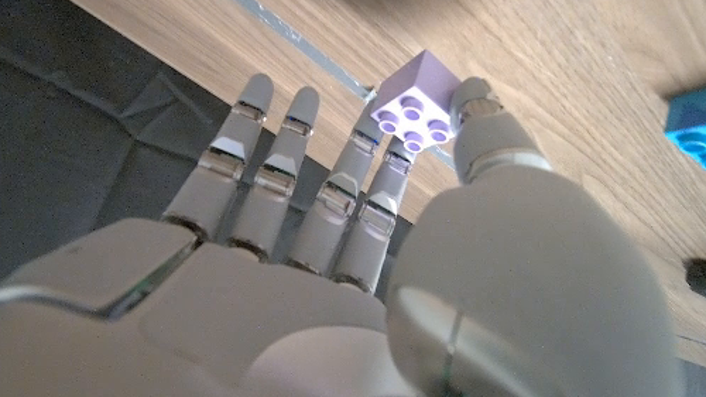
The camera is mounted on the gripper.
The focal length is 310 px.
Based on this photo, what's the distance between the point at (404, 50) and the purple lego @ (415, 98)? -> ~95 millimetres
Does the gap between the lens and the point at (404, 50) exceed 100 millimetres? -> Yes
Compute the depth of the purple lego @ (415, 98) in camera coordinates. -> Close to 122 millimetres.
